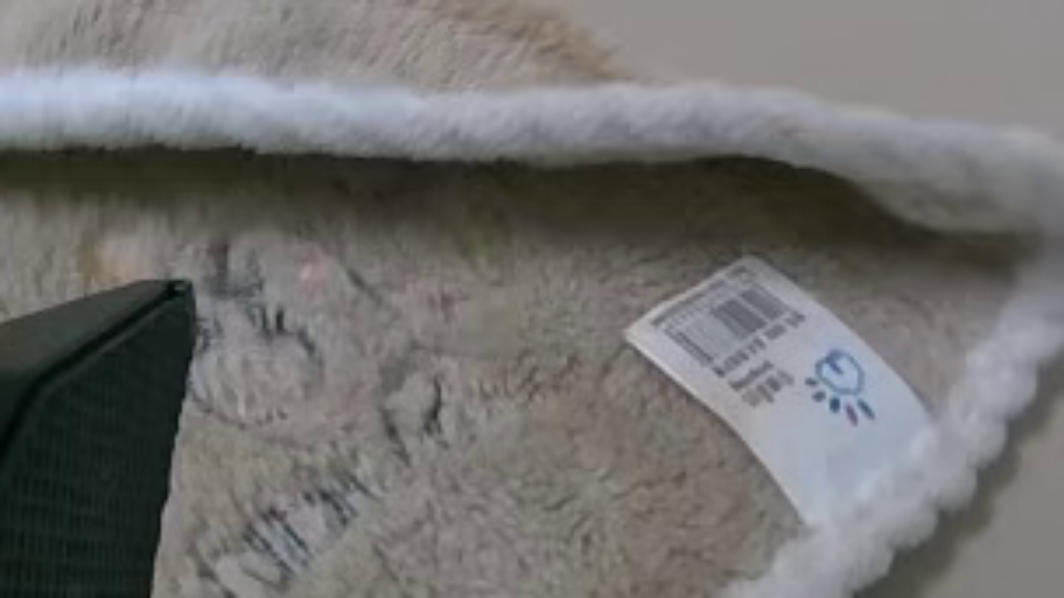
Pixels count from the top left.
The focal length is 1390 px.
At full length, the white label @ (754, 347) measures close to 3.3 centimetres.
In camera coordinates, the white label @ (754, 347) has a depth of 17.4 centimetres.
